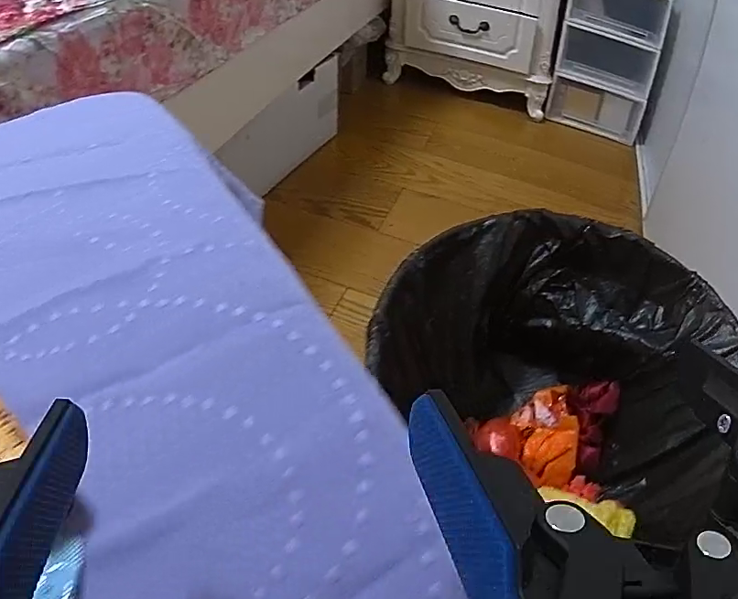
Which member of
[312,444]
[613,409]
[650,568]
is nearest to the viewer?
[650,568]

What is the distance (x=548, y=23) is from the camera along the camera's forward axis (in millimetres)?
1460

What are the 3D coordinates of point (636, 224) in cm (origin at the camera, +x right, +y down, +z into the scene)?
(71.9, -18.2, 136.1)

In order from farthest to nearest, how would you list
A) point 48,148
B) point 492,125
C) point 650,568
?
point 492,125
point 48,148
point 650,568

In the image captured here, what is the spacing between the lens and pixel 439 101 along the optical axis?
1705 mm

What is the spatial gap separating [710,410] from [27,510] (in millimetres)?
167

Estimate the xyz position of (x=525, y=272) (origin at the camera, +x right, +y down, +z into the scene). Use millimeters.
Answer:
(116, -18, 404)

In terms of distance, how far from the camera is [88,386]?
0.181 meters

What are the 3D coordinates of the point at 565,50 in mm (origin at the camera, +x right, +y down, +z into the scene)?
(642, -741, 1547)

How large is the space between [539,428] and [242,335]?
25.0 cm

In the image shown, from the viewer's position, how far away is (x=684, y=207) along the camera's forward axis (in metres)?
1.022

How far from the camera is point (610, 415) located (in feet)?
1.228

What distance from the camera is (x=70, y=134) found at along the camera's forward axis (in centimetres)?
30.0

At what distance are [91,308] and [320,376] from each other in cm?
9.7

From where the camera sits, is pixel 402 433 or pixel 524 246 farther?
pixel 524 246

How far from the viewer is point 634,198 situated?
144.3cm

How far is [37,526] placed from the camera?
0.077 metres

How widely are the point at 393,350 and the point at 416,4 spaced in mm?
1539

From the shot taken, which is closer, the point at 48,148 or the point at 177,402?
the point at 177,402

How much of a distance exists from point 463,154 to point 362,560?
1453 mm

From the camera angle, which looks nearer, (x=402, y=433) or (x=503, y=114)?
(x=402, y=433)

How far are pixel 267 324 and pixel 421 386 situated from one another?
17.5 centimetres

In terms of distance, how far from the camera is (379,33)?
5.272 ft
